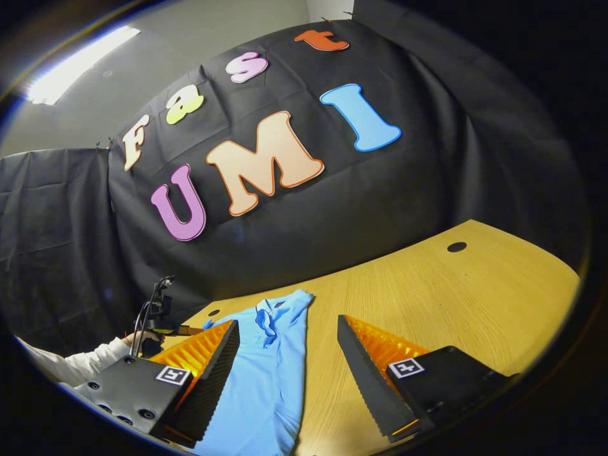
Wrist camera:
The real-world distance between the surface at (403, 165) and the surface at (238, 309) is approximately 77.3 centimeters.
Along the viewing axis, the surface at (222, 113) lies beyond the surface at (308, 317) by 21.8 centimeters.
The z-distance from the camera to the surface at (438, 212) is 56.1 centimeters.
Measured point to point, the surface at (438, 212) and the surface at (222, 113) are 89.3 centimeters apart.
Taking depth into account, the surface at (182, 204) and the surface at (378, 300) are 76.1 centimeters apart.
